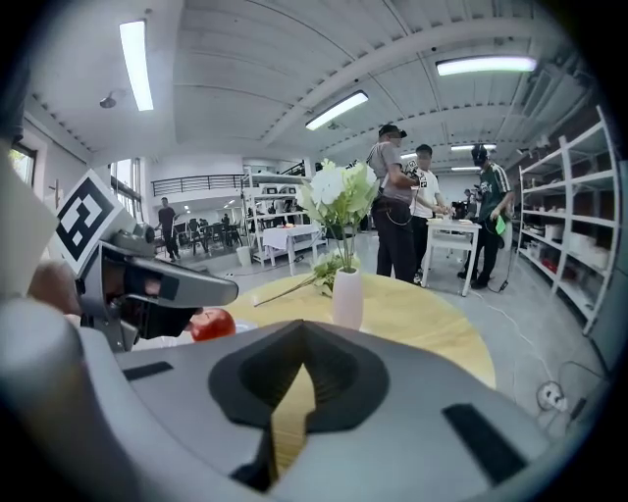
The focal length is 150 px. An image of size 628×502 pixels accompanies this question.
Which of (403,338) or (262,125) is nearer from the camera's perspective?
(403,338)

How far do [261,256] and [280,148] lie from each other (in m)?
2.911

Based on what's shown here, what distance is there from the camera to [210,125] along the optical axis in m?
2.009

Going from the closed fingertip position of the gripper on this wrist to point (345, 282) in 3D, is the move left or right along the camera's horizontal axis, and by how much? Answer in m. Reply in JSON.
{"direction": "right", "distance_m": 0.071}

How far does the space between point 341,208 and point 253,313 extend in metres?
0.325

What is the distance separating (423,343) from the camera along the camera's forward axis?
213 millimetres

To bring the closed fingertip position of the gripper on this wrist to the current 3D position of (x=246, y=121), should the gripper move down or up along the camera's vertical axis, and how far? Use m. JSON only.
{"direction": "up", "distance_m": 2.498}

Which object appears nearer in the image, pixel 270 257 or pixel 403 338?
pixel 403 338

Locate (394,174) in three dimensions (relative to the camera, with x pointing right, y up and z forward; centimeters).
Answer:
(67.5, 58.2, 96.5)

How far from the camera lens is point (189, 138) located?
85.04 inches

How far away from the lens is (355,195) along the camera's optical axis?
201 millimetres

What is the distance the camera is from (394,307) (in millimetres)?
334

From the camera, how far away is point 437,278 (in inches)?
64.28

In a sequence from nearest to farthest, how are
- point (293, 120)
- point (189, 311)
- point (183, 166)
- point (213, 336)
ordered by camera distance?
point (189, 311)
point (213, 336)
point (293, 120)
point (183, 166)

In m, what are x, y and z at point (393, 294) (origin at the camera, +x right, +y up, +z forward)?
(0.255, -0.131, 0.388)

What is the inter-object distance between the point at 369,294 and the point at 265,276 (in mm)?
2325

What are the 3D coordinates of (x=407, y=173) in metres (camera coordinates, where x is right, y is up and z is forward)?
(0.854, 0.652, 1.030)

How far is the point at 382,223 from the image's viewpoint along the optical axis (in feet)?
3.827

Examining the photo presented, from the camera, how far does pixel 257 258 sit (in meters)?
3.191

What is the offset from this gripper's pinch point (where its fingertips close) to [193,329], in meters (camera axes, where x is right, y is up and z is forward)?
(-0.178, -0.078, 0.085)

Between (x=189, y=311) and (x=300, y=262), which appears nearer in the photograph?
(x=189, y=311)

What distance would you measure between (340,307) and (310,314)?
0.129 meters

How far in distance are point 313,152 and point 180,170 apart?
248.15 inches

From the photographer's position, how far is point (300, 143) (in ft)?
11.178

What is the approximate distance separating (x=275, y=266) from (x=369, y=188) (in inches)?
113.64

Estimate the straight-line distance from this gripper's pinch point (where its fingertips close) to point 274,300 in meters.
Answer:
0.324

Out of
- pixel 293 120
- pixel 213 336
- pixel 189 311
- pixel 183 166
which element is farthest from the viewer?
pixel 183 166
